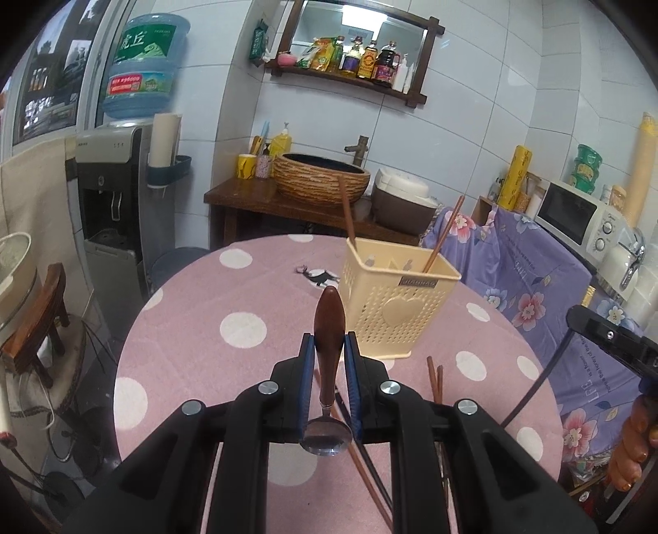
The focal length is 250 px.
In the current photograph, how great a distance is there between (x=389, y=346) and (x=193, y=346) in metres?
0.267

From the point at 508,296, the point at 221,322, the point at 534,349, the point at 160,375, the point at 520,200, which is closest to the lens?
the point at 160,375

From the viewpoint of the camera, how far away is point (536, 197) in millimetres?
868

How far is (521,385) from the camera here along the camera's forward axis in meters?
0.335

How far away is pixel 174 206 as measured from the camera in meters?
0.848

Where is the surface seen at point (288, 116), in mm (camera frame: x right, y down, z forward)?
(-199, -759, 1023)

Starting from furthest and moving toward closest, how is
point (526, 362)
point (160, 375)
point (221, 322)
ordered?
point (526, 362), point (221, 322), point (160, 375)

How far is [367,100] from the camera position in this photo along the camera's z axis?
0.974 metres

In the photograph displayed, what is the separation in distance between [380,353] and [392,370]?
0.100 feet

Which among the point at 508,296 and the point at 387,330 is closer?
the point at 387,330

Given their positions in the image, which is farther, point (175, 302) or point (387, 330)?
point (175, 302)

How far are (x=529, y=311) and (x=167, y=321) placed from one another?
3.457ft

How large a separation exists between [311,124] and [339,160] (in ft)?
0.753

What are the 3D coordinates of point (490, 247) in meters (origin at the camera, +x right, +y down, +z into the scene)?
(0.671, -0.118, 0.891)

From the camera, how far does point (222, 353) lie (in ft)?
0.963

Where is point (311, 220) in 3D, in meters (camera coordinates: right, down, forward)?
(-0.061, -0.184, 0.833)

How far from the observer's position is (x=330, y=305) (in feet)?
0.382

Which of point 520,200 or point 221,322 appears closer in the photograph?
point 221,322

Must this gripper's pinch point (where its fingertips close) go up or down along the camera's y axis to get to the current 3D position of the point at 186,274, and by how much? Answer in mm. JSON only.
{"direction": "up", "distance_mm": 36}

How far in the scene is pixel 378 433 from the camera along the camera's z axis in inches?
2.48

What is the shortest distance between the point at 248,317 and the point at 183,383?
0.144m

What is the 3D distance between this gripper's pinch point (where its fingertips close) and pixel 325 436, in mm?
52

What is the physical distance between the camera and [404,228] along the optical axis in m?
0.834

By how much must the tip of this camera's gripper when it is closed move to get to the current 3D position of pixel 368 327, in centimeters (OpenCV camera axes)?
(4.8, 3.0, 17.4)

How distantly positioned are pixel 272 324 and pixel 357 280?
6.50 inches

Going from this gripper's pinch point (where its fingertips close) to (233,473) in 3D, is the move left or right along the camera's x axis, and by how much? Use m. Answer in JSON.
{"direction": "left", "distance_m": 0.022}

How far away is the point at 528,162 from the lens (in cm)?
86.6
